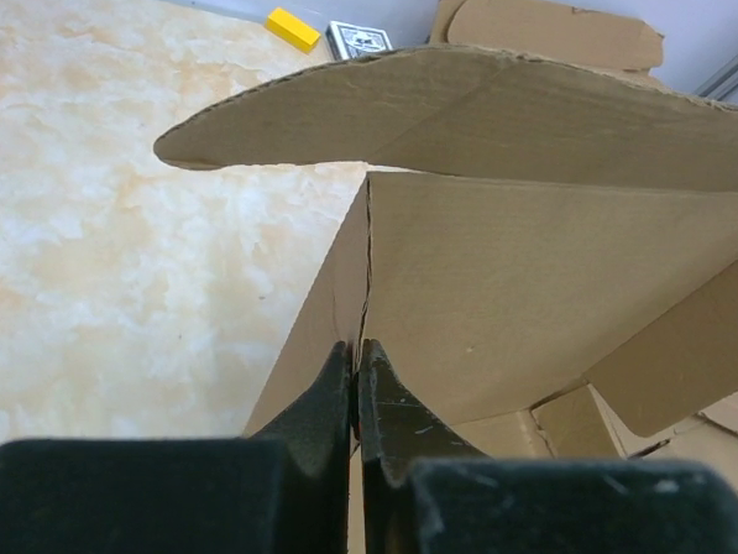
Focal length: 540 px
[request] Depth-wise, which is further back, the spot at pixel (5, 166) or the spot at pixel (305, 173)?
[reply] spot at pixel (305, 173)
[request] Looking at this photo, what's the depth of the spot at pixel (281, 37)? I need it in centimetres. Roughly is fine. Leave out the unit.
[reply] 53
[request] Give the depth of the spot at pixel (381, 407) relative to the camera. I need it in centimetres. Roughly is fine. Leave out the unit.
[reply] 9
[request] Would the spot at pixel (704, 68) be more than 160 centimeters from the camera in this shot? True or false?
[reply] false
